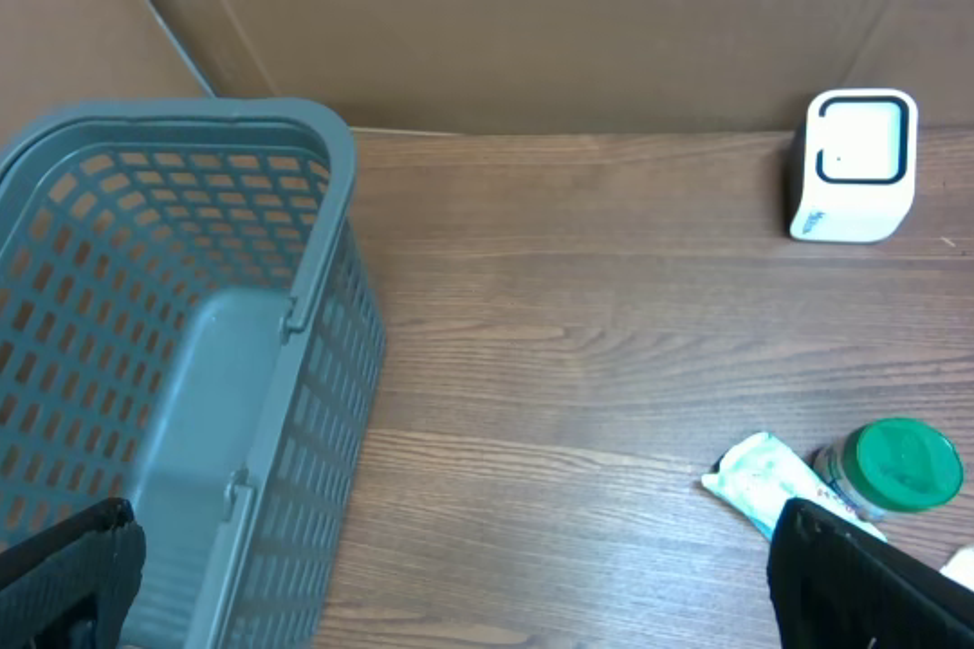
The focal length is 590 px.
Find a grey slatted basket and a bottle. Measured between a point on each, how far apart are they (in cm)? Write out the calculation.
Grey slatted basket: pixel (134, 359), depth: about 59.0 cm
Bottle: pixel (891, 466), depth: about 41.5 cm
Gap in the image plane: about 63.2 cm
Depth gap = 59.0 - 41.5 = 17.5 cm
Total distance = sqrt(gap in the image plane^2 + depth gap^2) = sqrt(63.2^2 + 17.5^2) = 65.6 cm
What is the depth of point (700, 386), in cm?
54.9
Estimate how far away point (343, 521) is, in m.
0.552
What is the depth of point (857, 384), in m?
0.522
